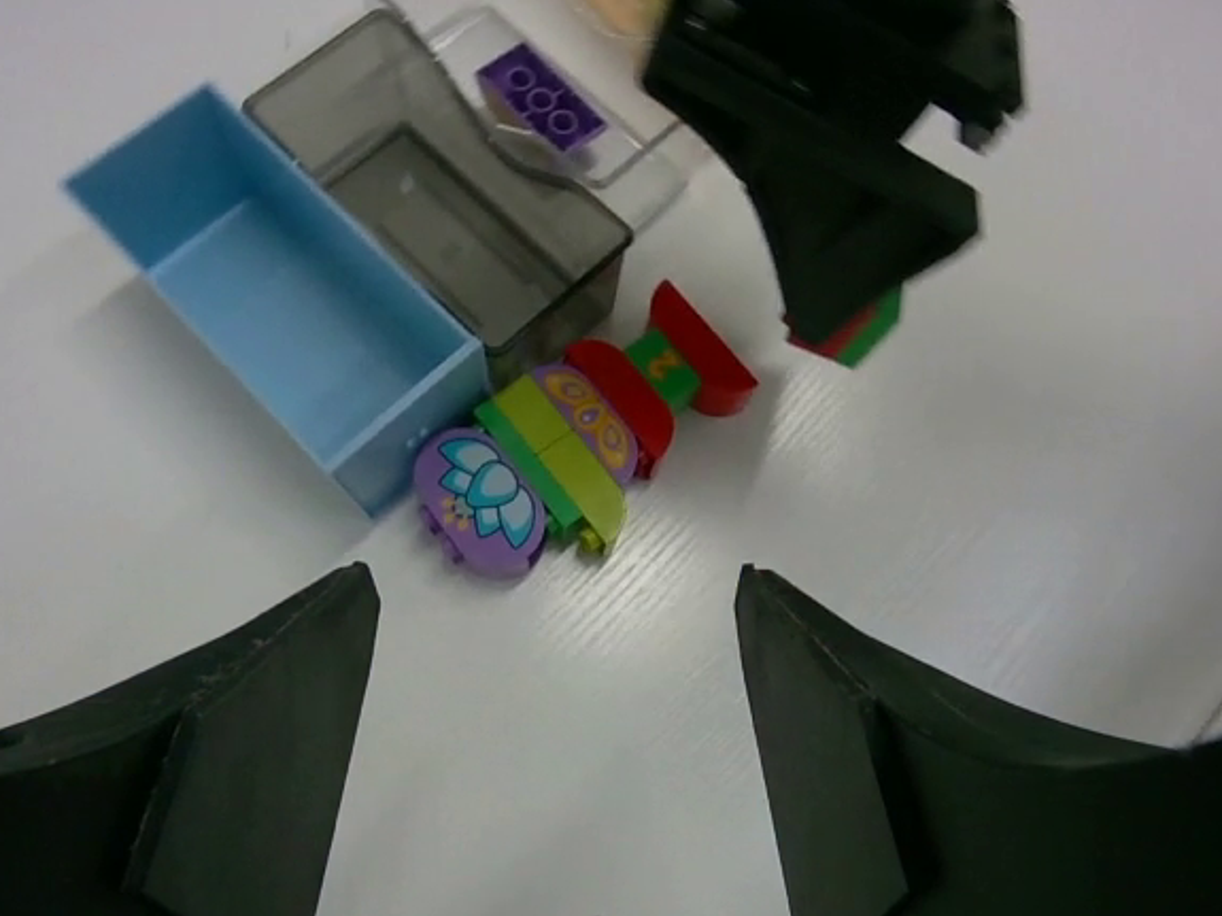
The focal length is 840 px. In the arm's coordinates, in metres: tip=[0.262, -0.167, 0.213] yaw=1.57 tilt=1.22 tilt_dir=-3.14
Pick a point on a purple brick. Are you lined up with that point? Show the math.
Purple brick: at (528, 92)
Spot straight below the gripper: (577, 700)
Error right in the image ≈ -0.024 m
Error up in the image ≈ 0.285 m
Image right, in the arm's axes = (cos(yaw), sin(yaw)) = (cos(1.57), sin(1.57)) = (0.001, 1.000)
Image up, in the arm's axes = (-sin(yaw), cos(yaw)) = (-1.000, 0.001)
Move = error right × image right + error up × image up = -0.024 × (0.001, 1.000) + 0.285 × (-1.000, 0.001) = (-0.285, -0.024) m
Goal = tip + move = (0.262, -0.167) + (-0.285, -0.024) = (-0.023, -0.191) m
Length of the move = √((-0.285)² + (-0.024)²) = 0.286 m
Lined up (within 0.02 m)? 0.286 ≥ 0.02, so no
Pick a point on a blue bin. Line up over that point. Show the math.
Blue bin: at (292, 294)
Spot straight below the gripper: (577, 700)
Error right in the image ≈ -0.133 m
Error up in the image ≈ 0.183 m
Image right, in the arm's axes = (cos(yaw), sin(yaw)) = (cos(1.57), sin(1.57)) = (0.001, 1.000)
Image up, in the arm's axes = (-sin(yaw), cos(yaw)) = (-1.000, 0.001)
Move = error right × image right + error up × image up = -0.133 × (0.001, 1.000) + 0.183 × (-1.000, 0.001) = (-0.183, -0.133) m
Goal = tip + move = (0.262, -0.167) + (-0.183, -0.133) = (0.079, -0.300) m
Length of the move = √((-0.183)² + (-0.133)²) = 0.226 m
Lined up before moving (within 0.02 m)? 0.226 ≥ 0.02, so no
